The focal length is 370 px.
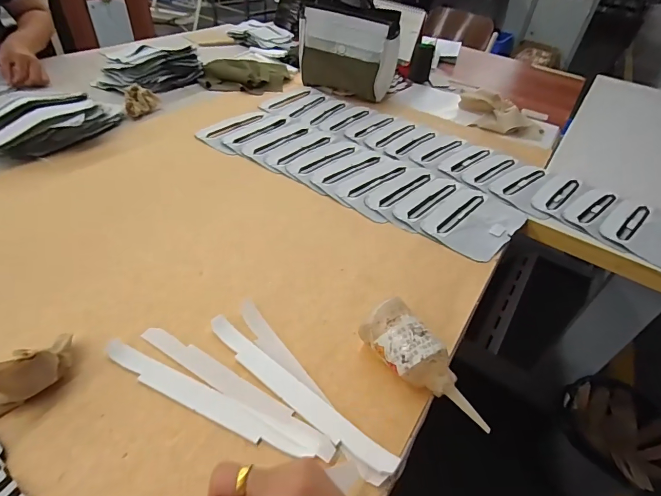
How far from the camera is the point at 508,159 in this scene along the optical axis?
815mm

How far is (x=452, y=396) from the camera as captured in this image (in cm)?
37.6

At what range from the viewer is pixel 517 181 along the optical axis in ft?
2.44

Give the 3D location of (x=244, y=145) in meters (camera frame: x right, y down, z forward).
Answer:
(-0.175, -0.211, 0.771)

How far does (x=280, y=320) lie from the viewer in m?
0.47

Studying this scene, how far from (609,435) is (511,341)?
36.1cm

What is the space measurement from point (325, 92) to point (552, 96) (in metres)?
0.94

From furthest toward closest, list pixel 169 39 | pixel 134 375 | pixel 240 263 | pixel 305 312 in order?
pixel 169 39, pixel 240 263, pixel 305 312, pixel 134 375

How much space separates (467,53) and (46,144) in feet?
5.51

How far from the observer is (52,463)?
339mm

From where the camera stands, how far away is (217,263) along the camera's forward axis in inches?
21.24

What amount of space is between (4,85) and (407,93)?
984mm

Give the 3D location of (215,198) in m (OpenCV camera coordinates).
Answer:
(-0.194, -0.084, 0.635)

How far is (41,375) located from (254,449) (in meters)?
0.22

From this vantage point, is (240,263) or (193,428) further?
(240,263)

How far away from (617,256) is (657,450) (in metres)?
0.62

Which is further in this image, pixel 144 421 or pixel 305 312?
pixel 305 312

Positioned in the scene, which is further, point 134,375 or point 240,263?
point 240,263

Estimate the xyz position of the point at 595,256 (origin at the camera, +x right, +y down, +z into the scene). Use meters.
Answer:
(0.454, 0.014, 0.617)

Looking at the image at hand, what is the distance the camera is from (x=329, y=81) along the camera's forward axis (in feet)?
3.25

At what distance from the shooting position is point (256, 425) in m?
0.37

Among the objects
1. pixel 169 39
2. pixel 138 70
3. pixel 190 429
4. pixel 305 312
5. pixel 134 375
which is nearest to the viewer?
pixel 190 429

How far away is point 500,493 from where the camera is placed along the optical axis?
3.459 feet
